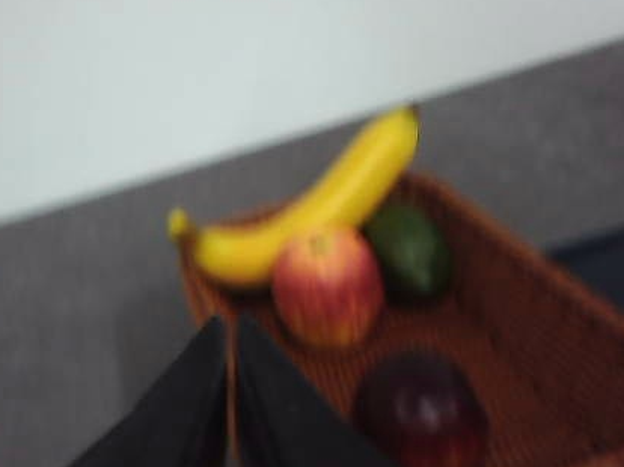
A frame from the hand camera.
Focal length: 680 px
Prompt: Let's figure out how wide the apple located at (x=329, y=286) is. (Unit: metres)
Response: It measures about 0.066 m.

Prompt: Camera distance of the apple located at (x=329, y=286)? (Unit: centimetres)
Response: 39.0 cm.

